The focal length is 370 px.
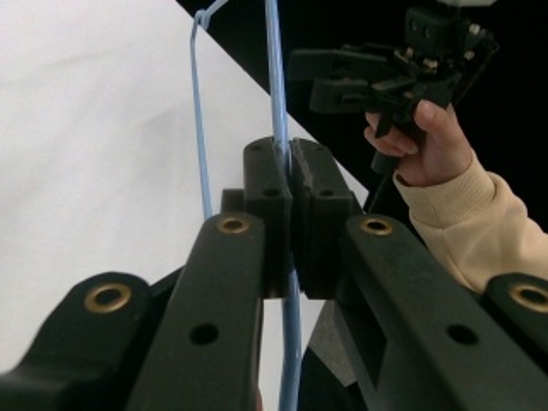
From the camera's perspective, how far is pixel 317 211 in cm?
8.6

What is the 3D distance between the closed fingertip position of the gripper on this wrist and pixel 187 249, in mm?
215

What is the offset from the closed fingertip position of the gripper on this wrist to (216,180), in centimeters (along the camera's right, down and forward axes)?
(-5.9, -2.0, 26.4)

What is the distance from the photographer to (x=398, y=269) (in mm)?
67

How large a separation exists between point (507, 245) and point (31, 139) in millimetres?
425

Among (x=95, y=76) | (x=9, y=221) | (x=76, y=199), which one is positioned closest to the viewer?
(x=9, y=221)

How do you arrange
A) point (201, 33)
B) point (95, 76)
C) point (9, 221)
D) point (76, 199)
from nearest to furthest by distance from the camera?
point (9, 221) < point (76, 199) < point (95, 76) < point (201, 33)

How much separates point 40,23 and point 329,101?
281mm

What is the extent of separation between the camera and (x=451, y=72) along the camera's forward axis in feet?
0.97

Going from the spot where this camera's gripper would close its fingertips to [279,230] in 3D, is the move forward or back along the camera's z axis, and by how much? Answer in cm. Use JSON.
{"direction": "back", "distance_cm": 1.8}

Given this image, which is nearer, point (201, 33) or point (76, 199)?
point (76, 199)

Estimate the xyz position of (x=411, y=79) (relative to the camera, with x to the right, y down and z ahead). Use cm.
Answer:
(10.7, -9.8, 29.1)

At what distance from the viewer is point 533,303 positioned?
62 mm

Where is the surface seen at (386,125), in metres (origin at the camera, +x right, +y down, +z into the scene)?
(0.092, -0.065, 0.307)

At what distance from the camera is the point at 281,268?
92 mm

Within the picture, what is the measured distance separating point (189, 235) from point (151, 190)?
0.164ft

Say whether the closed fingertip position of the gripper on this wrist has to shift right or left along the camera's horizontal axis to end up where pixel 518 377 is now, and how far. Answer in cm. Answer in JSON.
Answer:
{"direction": "right", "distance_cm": 3.0}

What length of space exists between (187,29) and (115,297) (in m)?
0.51

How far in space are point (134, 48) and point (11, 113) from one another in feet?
0.57

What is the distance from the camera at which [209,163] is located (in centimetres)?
37.7

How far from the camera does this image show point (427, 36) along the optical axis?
0.938 ft

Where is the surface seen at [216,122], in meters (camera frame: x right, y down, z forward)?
(-0.066, -0.095, 0.421)

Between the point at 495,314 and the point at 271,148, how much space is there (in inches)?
2.91

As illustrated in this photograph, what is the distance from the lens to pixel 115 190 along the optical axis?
29.3cm

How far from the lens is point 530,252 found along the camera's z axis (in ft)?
1.19

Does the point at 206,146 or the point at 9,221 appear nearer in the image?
the point at 9,221

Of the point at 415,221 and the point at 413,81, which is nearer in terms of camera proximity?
the point at 413,81
